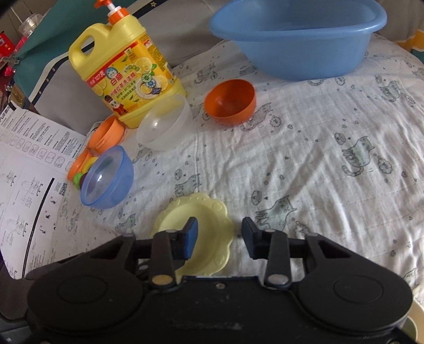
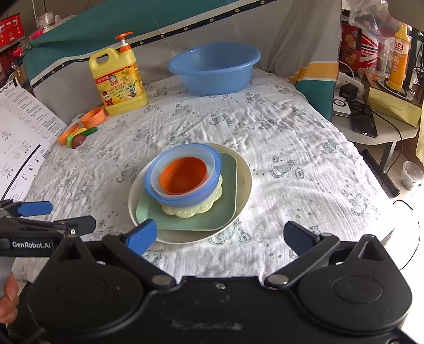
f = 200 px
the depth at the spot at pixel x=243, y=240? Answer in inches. I'd say 9.1 inches.
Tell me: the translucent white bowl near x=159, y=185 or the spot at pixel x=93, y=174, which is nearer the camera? The translucent white bowl near x=159, y=185 is nearer.
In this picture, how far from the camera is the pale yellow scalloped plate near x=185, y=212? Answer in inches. Roughly 10.1 inches from the viewpoint.
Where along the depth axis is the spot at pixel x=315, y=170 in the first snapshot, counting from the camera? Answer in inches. Approximately 6.6 inches.
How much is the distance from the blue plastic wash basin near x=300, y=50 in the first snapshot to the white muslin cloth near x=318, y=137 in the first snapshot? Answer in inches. Best guess: 4.0 inches.
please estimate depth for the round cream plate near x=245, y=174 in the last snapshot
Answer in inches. Roughly 11.0 inches from the viewpoint.
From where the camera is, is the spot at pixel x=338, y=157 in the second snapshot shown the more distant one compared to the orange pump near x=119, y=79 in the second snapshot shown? No.
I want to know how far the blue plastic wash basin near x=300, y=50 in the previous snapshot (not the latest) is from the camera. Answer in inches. About 6.8 inches from the camera.
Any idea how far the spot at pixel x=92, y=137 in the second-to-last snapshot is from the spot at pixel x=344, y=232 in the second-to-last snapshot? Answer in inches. ~19.6 inches
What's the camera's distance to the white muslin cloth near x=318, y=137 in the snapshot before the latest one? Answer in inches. It's roughly 7.2 inches from the lens.
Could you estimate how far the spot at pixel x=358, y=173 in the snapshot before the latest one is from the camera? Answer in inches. It's 5.7 inches away.
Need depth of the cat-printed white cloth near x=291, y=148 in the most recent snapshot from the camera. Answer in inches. Maybe 13.1 inches.
